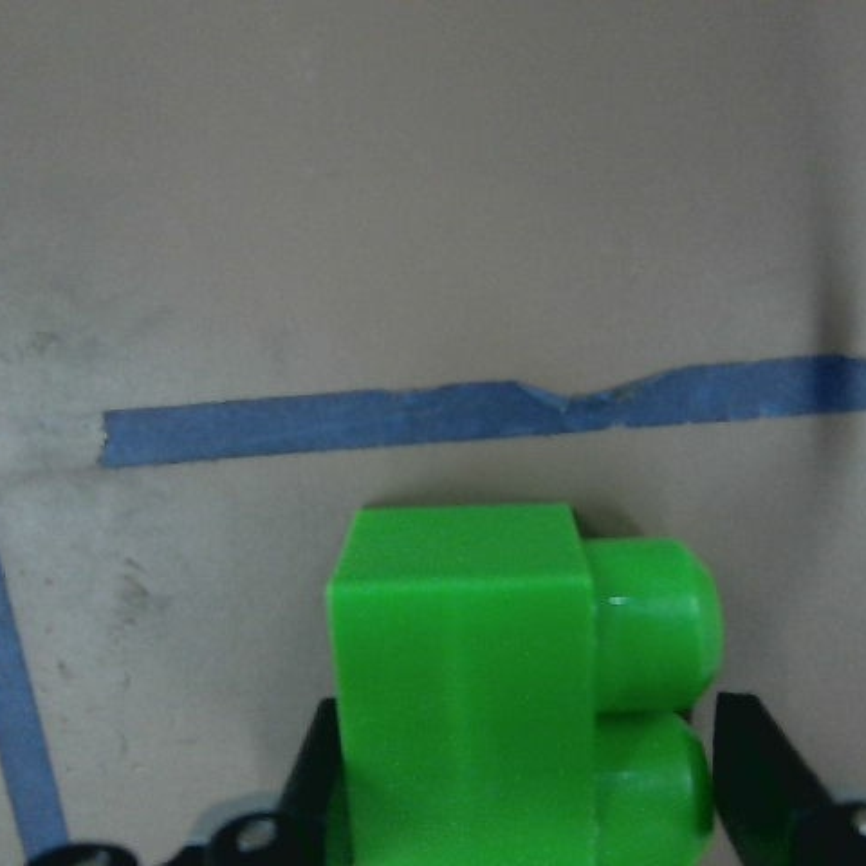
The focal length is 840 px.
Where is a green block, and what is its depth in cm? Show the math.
Location: (493, 632)
Edge pixels: (338, 685), (706, 685)
Span in pixels = 706 - 338 = 368 px
Actual span ≈ 5.6 cm
Depth = focal length × actual span / span in pixels = 840 × 5.6 / 368 = 12.8 cm
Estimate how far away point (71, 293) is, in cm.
13.9
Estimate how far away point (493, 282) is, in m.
0.137
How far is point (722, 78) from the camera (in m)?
0.129
